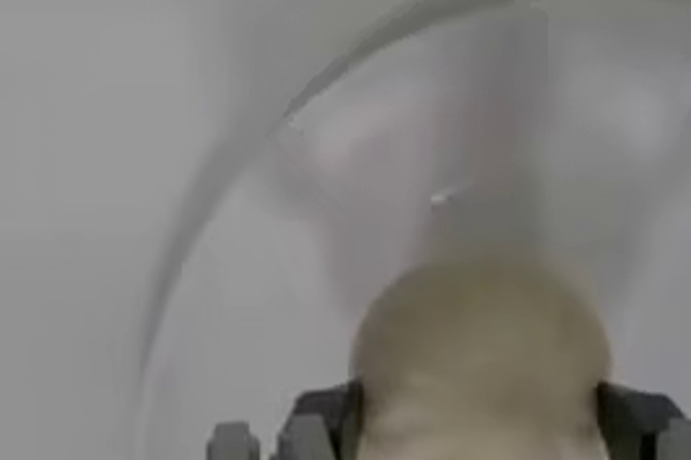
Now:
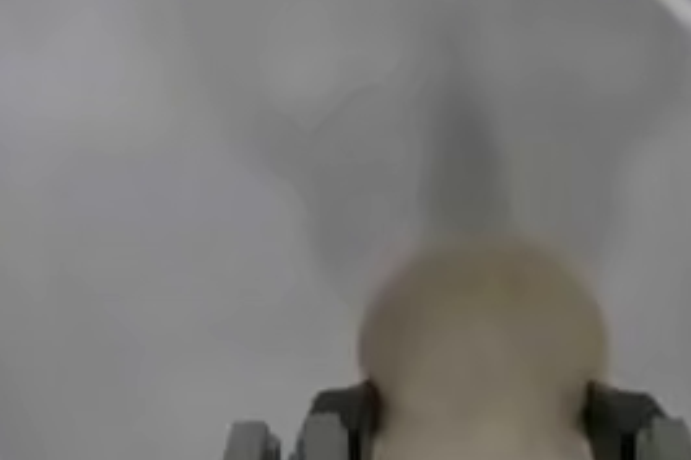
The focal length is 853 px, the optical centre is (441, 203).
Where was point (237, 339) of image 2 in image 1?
out of view
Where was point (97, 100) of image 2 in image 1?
[302, 345]
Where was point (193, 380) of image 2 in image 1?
out of view
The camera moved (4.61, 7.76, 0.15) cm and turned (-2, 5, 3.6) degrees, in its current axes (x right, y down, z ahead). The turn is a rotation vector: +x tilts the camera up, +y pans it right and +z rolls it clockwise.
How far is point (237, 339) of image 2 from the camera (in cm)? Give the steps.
Same point in image 1: out of view, so can't triangulate
Estimated depth ~ 29.9 cm
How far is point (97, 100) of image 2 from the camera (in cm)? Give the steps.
Same point in image 1: (302, 345)
Lens distortion: small
With the camera's turn undone = (302, 345) rotated by (2, -5, -3.6) degrees = (234, 328)
Parallax in y = 328 - 100 = 228 px
Pixels from centre = 328 - 203 = 125 px
Depth = (focal length * move down - pixels from centre * move ahead) / parallax = (853 * 7.76 - 125 * 0.15) / 228 = (6619.28 - 18.75) / 228 = 6600.53 / 228 = 28.9 cm
